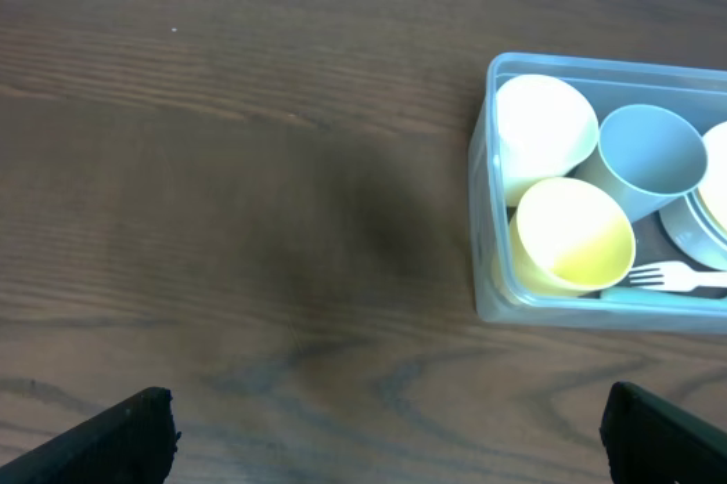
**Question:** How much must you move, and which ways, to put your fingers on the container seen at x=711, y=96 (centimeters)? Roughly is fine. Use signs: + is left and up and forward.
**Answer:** (-25, 3, 29)

